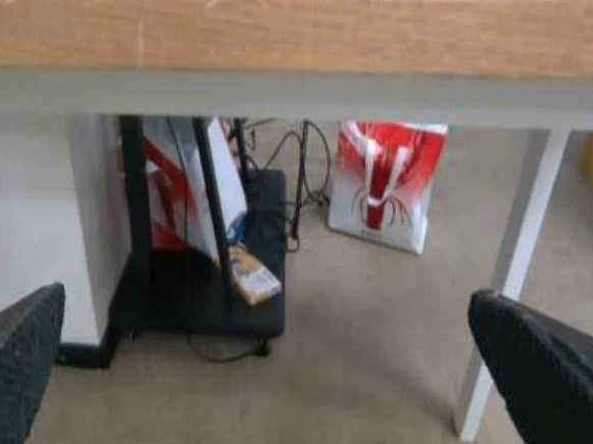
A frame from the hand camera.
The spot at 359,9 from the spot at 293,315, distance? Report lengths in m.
1.105

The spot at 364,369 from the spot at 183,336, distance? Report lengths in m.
0.425

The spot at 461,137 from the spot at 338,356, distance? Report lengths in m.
1.286

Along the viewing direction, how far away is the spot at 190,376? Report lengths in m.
1.059

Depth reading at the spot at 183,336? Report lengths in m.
1.151

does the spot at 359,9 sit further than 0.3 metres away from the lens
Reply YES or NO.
NO.

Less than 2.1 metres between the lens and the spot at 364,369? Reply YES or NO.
YES.

